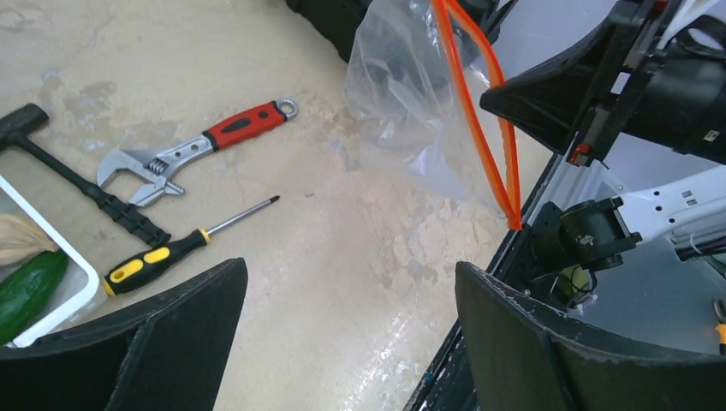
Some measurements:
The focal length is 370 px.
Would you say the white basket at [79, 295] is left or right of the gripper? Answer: For the white basket, it's left.
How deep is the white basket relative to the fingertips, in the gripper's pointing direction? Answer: Around 58 mm to go.
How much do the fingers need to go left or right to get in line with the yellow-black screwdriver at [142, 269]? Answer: That's 211 mm to the left.
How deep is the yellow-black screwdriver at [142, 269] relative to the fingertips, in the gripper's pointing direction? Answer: I'd say 111 mm.
